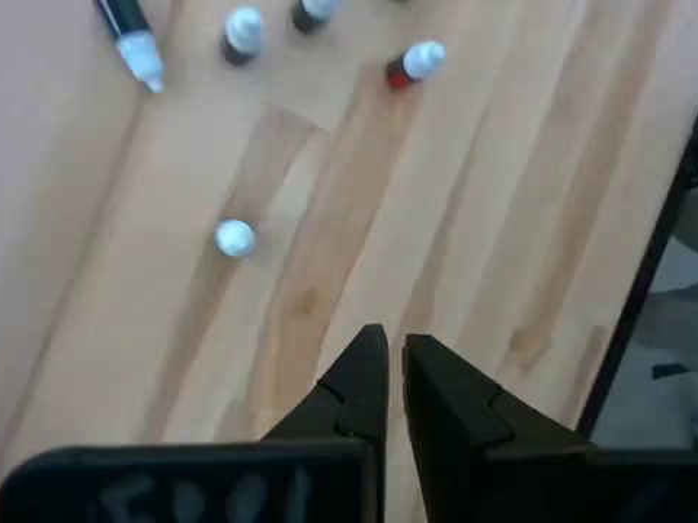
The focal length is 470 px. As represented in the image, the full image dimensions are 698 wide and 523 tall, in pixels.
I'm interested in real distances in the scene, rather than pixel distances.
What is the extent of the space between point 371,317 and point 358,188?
0.268 feet

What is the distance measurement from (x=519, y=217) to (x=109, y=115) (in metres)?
0.260

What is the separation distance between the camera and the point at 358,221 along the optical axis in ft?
0.945

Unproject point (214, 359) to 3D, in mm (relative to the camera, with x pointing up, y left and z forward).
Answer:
(-56, 77, 270)

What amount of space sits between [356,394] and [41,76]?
0.237 metres

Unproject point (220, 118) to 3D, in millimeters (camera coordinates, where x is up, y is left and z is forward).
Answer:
(77, 69, 253)

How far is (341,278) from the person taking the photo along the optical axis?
11.40 inches

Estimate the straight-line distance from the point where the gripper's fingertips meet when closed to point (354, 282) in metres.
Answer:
0.184

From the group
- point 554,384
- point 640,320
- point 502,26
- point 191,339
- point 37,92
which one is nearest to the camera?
point 37,92

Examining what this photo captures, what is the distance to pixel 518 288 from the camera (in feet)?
1.104

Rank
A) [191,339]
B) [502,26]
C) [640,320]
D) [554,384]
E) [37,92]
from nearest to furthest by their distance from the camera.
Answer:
[37,92] < [191,339] < [502,26] < [554,384] < [640,320]

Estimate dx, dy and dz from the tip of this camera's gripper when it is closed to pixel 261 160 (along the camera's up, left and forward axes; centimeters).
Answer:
(7.6, 6.1, 15.4)

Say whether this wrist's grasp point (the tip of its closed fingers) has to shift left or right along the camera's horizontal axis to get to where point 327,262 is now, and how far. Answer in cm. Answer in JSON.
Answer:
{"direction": "left", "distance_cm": 2.5}

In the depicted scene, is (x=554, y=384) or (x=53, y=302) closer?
(x=53, y=302)

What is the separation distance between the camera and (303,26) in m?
0.257

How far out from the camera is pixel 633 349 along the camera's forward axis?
0.394 meters

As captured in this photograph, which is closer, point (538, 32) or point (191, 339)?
point (191, 339)

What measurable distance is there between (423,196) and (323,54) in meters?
0.104

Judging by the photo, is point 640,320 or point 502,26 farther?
point 640,320

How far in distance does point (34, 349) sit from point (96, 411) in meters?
0.046

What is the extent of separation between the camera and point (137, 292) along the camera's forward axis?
251mm

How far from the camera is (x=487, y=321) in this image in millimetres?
332

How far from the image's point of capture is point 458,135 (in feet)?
0.995

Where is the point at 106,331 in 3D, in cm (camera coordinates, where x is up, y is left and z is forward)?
(-3.7, 12.7, 24.8)

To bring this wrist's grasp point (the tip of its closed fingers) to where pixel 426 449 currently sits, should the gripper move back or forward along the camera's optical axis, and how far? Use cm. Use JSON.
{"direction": "back", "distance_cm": 2.8}

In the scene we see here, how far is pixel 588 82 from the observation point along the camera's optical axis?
0.333 metres

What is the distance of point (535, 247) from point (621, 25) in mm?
173
